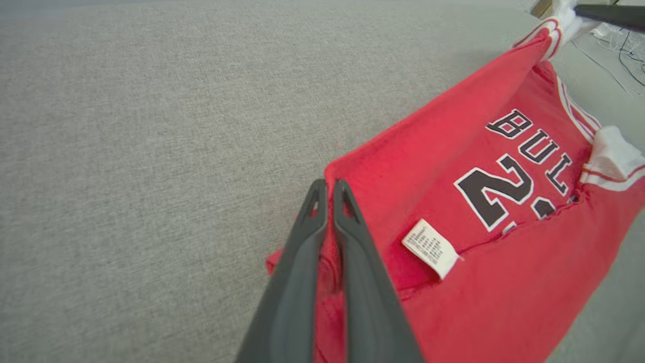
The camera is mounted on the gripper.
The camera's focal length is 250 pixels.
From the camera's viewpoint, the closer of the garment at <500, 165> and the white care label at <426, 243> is the white care label.
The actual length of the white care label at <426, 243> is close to 3.3 centimetres.
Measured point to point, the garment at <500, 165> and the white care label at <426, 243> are 11.7 centimetres apart.
